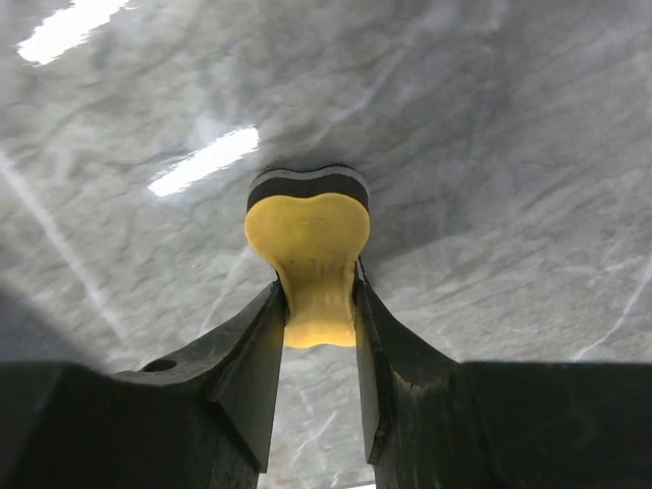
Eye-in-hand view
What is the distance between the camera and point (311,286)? 13cm
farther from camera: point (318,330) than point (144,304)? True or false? False
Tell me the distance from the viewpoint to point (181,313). 18cm
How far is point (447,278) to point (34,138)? 15cm
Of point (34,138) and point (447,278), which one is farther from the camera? Point (447,278)
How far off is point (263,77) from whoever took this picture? 11cm
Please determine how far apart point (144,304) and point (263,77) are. 11cm
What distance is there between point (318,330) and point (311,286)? 2cm
